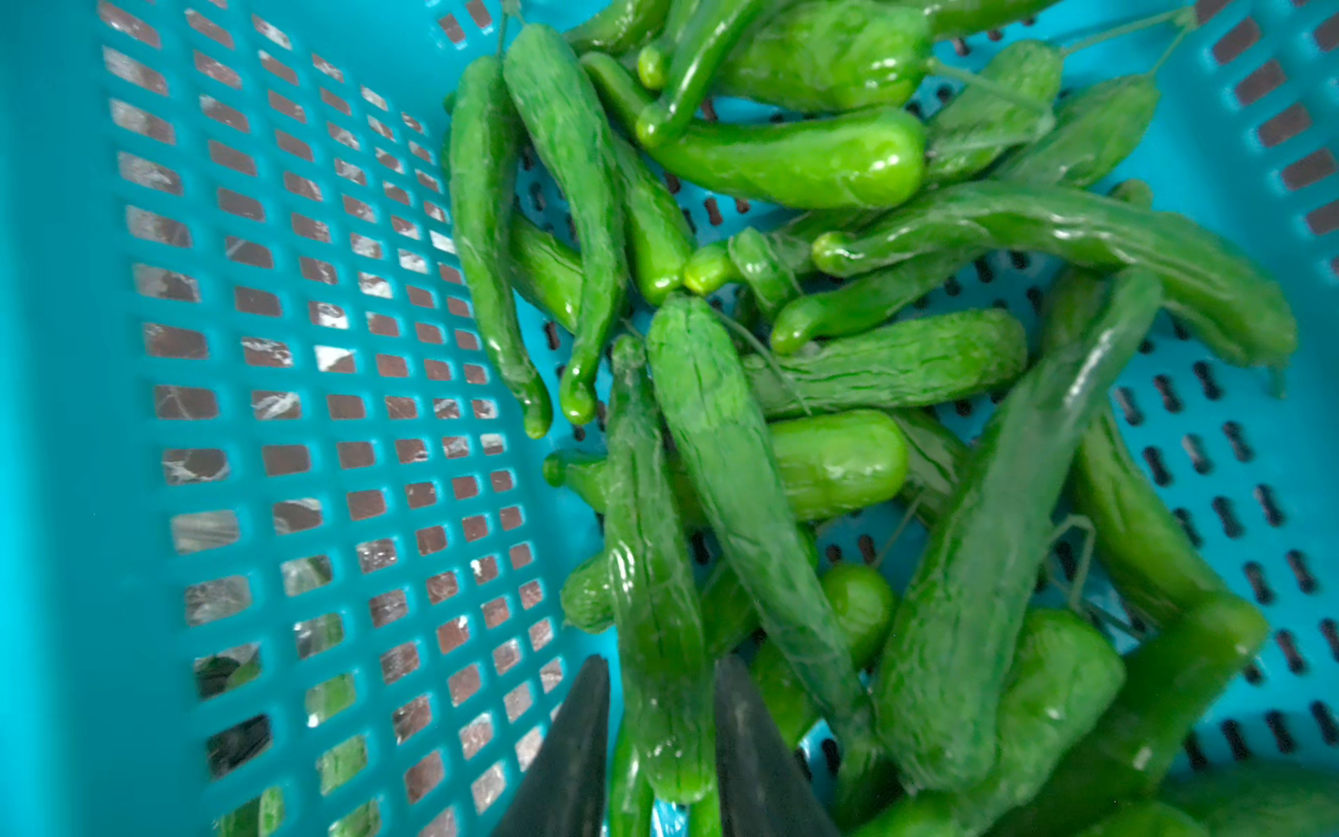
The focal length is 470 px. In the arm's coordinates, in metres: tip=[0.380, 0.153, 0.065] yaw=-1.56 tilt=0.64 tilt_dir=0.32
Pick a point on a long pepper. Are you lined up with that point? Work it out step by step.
Long pepper: at (653, 543)
Going straight down, the gripper lands at: (665, 671)
Gap right in the image ~ -0.004 m
Gap up in the image ~ 0.025 m
Image right, in the arm's axes = (cos(yaw), sin(yaw)) = (cos(-1.56), sin(-1.56)) = (0.011, -1.000)
Image up, in the arm's axes = (-sin(yaw), cos(yaw)) = (1.000, 0.011)
Move = gap right * image right + gap up * image up = -0.004 * (0.011, -1.000) + 0.025 * (1.000, 0.011) = (0.025, 0.004) m
Goal = tip + move = (0.380, 0.153) + (0.025, 0.004) = (0.405, 0.157) m
Distance to move = sqrt(0.025**2 + 0.004**2) = 0.025 m
Lined up (within 0.02 m)? 0.025 >= 0.02, so no
